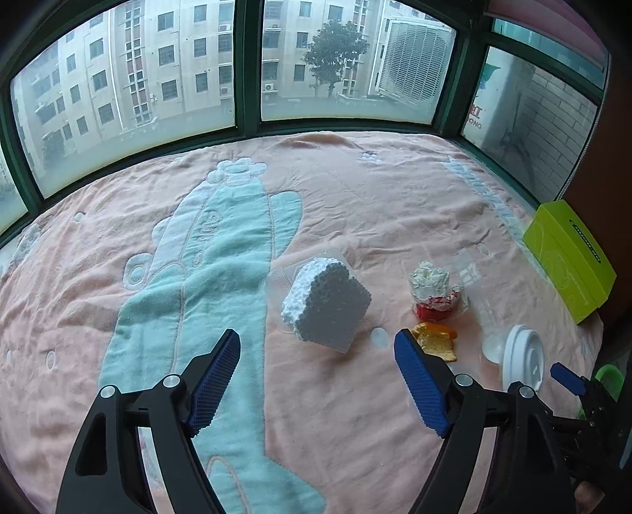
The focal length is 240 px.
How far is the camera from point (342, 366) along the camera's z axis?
194mm

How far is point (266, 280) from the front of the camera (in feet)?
0.789

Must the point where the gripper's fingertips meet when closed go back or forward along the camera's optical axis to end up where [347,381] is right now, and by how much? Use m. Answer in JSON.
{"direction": "forward", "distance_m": 0.056}

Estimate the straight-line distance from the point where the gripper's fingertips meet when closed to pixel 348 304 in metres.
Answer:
0.065

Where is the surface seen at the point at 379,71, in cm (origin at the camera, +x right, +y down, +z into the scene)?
(16.3, -50.8, 45.7)

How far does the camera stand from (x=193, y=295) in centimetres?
21.9

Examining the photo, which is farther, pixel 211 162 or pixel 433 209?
pixel 211 162

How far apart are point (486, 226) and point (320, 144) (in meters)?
0.353

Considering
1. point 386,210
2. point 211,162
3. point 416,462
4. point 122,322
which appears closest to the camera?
point 416,462

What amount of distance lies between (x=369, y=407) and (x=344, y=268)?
0.115 m

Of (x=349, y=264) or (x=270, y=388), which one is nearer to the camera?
(x=270, y=388)

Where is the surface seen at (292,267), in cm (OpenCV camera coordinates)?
(-2.4, -0.1, 25.3)

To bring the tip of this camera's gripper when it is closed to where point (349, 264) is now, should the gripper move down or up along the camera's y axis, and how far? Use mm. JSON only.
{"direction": "up", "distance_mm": 39}

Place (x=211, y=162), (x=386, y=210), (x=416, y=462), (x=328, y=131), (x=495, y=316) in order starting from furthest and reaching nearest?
(x=328, y=131)
(x=211, y=162)
(x=386, y=210)
(x=495, y=316)
(x=416, y=462)

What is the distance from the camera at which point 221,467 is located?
130 mm

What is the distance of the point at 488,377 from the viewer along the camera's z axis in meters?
0.185

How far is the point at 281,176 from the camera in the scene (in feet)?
1.187

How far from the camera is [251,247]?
0.266m

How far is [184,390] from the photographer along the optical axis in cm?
6.7

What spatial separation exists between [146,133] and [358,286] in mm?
542

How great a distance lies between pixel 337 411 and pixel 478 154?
31.54 inches

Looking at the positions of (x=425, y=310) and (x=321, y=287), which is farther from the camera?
(x=425, y=310)

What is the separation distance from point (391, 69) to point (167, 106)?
21.79 inches

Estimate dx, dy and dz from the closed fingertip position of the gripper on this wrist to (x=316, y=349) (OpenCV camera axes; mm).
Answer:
(1, 34, 72)

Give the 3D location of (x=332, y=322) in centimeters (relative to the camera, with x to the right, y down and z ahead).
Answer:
(1.3, 4.1, 18.2)

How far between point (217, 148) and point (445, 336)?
491 mm

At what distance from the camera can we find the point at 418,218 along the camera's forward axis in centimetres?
32.5
